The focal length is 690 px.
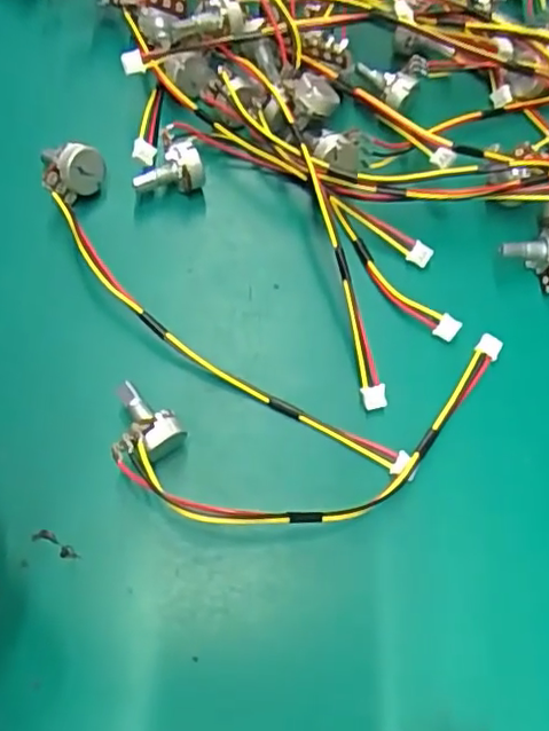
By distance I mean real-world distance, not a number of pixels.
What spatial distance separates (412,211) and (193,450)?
121mm

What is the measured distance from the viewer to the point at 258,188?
0.863 ft

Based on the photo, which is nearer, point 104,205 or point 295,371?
point 295,371

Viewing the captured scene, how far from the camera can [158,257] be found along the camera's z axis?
9.57 inches

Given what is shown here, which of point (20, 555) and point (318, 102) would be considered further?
point (318, 102)

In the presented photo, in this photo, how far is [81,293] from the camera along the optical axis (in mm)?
240

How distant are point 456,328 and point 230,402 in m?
0.079

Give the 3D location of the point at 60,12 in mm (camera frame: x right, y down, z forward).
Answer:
(-88, -144, 291)

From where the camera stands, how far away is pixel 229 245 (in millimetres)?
248

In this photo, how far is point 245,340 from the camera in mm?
232

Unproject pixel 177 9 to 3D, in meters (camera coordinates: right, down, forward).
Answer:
(-0.037, -0.134, 0.268)

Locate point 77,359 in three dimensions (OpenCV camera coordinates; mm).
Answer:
(-68, -2, 242)

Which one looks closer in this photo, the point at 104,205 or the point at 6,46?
the point at 104,205

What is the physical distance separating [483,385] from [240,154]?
0.399ft

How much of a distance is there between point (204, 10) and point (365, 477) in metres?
0.177

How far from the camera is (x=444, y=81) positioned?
273 millimetres

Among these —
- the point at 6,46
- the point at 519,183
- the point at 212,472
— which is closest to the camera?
the point at 212,472

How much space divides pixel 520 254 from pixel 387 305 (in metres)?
0.049

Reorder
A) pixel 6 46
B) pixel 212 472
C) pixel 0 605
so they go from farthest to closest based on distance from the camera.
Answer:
1. pixel 6 46
2. pixel 212 472
3. pixel 0 605

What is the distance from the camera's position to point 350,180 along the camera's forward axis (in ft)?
0.791

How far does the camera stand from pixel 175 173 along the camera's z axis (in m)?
0.247

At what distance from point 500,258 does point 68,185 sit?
0.497 feet

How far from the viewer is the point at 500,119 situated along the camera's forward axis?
0.903ft
